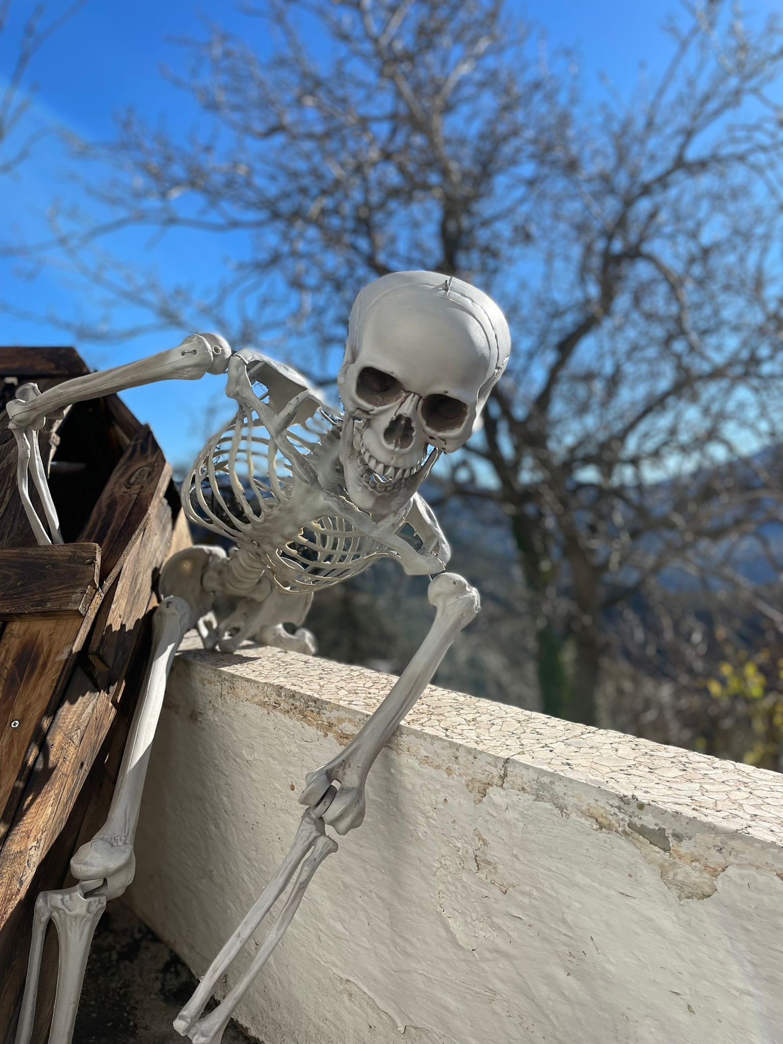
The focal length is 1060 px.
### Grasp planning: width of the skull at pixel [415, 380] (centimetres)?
13.2cm.

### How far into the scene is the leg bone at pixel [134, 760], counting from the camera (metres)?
1.039m.

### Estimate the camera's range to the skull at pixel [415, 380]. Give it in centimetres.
94.8cm.

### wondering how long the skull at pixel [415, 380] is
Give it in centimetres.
22.3cm.

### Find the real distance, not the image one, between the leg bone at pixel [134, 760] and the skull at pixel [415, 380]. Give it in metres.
0.461m.

